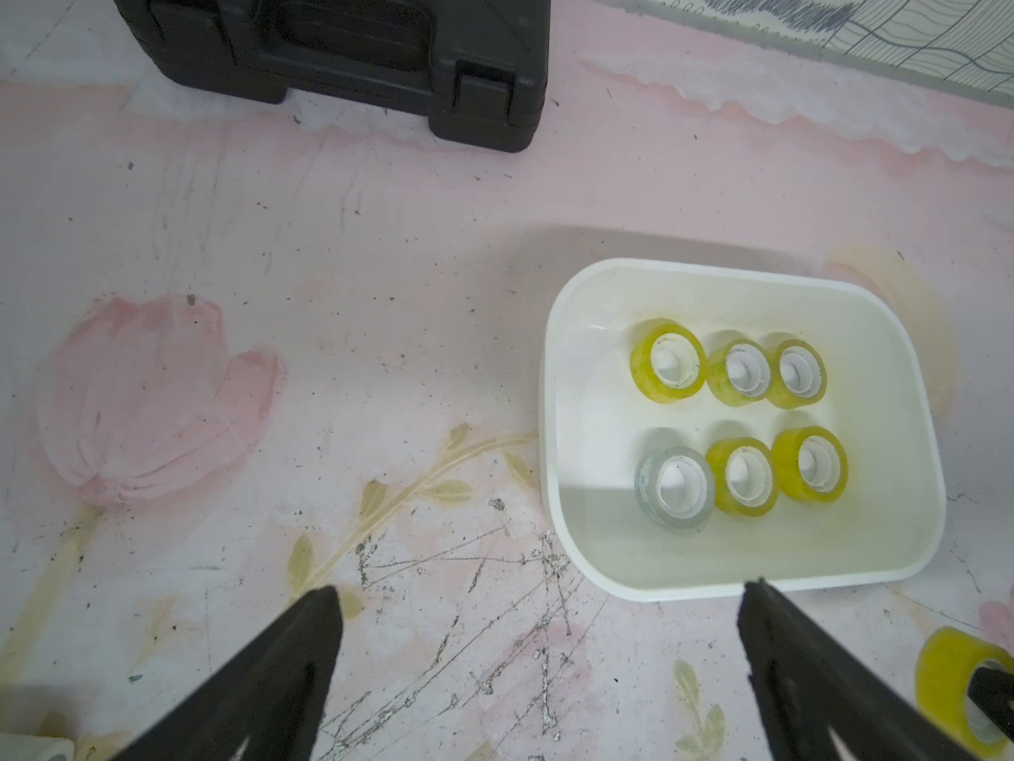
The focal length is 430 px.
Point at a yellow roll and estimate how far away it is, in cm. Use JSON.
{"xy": [807, 450], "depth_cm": 31.1}
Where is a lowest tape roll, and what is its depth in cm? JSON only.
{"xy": [676, 484], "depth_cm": 28.0}
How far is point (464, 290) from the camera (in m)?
0.280
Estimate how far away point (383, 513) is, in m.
0.240
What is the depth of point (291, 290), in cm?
25.6
